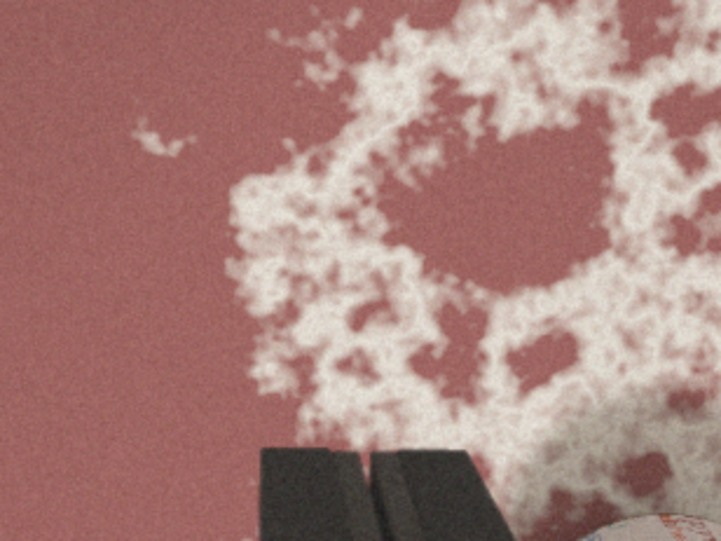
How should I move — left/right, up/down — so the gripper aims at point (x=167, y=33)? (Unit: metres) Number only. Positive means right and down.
(-0.025, -0.015)

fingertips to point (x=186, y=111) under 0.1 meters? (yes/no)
No.

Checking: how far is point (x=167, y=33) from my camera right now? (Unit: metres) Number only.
0.331

